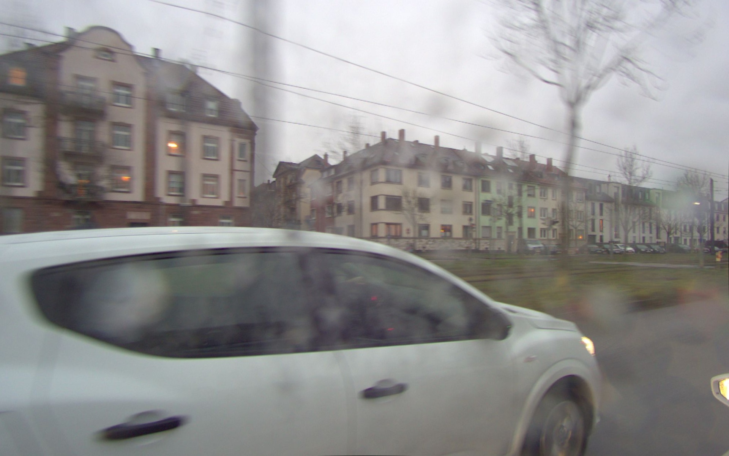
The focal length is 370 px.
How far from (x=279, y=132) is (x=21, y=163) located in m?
34.2

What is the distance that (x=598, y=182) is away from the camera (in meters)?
71.1

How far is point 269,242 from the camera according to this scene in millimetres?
1652

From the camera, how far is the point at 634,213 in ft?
243

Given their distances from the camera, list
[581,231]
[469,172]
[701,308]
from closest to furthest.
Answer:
1. [701,308]
2. [469,172]
3. [581,231]

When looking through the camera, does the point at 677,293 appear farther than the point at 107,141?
No

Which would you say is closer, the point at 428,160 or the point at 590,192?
the point at 428,160

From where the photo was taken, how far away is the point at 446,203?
4956 centimetres

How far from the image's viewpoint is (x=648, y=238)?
77.3 metres

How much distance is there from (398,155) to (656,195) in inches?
2617

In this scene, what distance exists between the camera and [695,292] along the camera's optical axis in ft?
30.9

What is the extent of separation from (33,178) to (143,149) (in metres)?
7.64

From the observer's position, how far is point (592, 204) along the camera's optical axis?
220 ft

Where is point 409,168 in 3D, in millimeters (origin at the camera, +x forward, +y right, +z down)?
(46335, 5236, -7342)

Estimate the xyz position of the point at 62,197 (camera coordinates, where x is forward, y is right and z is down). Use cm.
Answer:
(2831, -2311, -244)

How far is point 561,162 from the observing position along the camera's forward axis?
8.87 m

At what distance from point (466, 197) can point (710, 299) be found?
43168 mm

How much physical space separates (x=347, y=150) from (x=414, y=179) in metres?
28.2

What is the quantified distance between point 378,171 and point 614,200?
176 ft

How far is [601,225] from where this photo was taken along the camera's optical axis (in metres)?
68.3

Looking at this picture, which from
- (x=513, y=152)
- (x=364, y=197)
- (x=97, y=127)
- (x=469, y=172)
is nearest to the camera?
(x=513, y=152)

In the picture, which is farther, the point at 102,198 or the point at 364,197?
the point at 364,197

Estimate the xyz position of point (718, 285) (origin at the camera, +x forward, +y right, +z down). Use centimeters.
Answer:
(1046, 983, 148)
